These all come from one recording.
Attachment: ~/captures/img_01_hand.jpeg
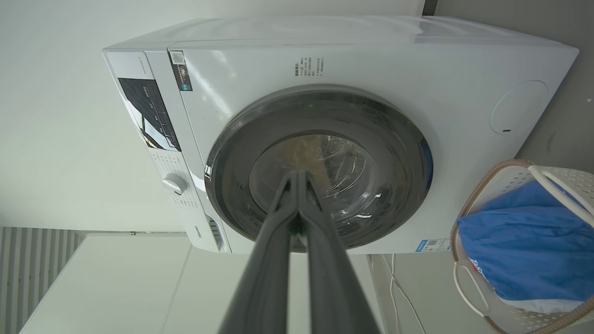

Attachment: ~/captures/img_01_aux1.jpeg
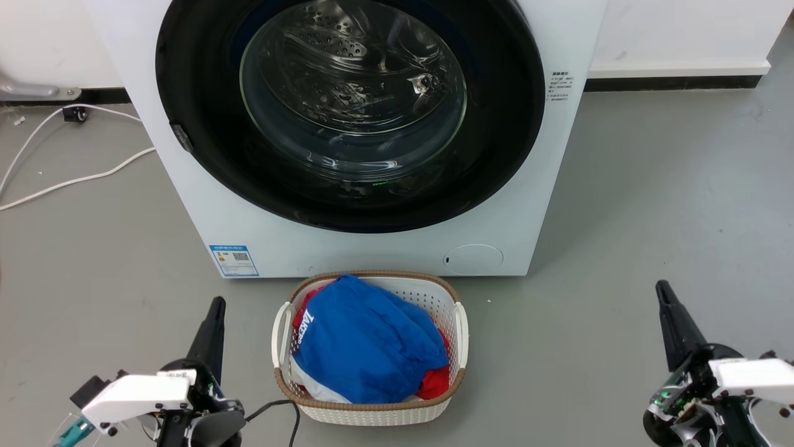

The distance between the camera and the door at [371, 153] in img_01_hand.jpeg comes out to 47.2 centimeters.
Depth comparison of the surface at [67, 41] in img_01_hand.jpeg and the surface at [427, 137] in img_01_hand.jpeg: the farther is the surface at [67, 41] in img_01_hand.jpeg.
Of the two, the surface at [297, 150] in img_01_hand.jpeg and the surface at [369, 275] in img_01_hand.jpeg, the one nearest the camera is the surface at [297, 150] in img_01_hand.jpeg.
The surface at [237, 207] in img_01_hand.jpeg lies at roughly 56.2 centimeters from the camera.
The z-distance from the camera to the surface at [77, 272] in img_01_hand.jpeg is 116.2 centimeters.
